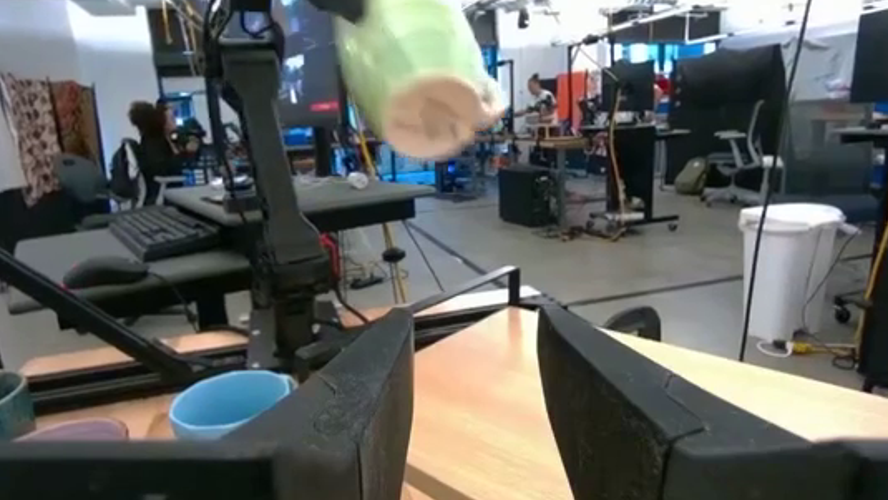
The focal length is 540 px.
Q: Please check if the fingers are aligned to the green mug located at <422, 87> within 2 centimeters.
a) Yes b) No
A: b)
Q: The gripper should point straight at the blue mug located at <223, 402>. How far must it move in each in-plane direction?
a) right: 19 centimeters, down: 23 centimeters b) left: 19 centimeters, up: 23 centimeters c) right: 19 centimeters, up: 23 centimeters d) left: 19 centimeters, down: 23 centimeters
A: d)
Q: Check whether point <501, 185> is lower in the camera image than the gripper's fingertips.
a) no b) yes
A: a)
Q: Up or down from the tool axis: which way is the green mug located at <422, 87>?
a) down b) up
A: b)
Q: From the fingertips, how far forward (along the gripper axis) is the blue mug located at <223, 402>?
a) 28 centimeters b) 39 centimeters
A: a)
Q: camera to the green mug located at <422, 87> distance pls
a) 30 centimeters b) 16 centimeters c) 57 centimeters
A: a)
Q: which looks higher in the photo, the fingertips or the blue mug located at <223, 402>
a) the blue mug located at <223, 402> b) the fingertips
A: b)
